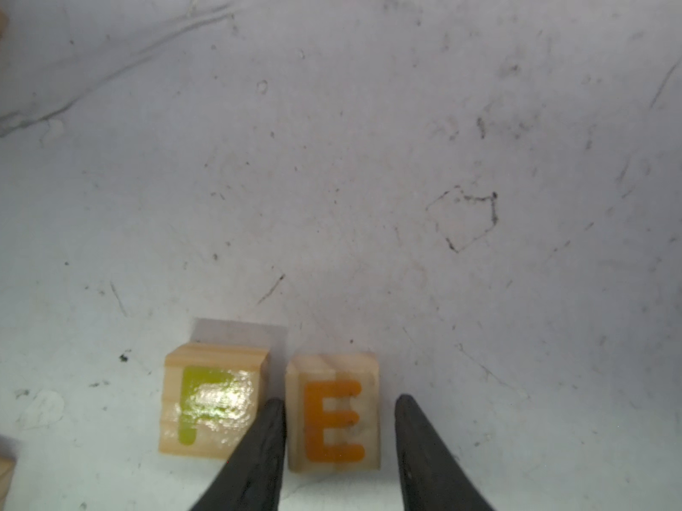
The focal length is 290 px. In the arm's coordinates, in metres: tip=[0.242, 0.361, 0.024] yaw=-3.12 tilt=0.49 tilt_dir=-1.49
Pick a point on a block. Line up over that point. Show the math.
Block: pixel (332, 384)
Where the gripper would land: (339, 414)
Error right in the image ≈ -0.002 m
Error up in the image ≈ 0.013 m
Image right, in the arm's axes = (cos(yaw), sin(yaw)) = (cos(-3.12), sin(-3.12)) = (-1.000, -0.022)
Image up, in the arm's axes = (-sin(yaw), cos(yaw)) = (0.022, -1.000)
Move = error right × image right + error up × image up = -0.002 × (-1.000, -0.022) + 0.013 × (0.022, -1.000) = (0.002, -0.013) m
Target = tip + move = (0.242, 0.361) + (0.002, -0.013) = (0.244, 0.348) m
Length of the move = √(0.002² + (-0.013)²) = 0.013 m
Lined up before the move (within 0.02 m)? 0.013 < 0.02, so yes
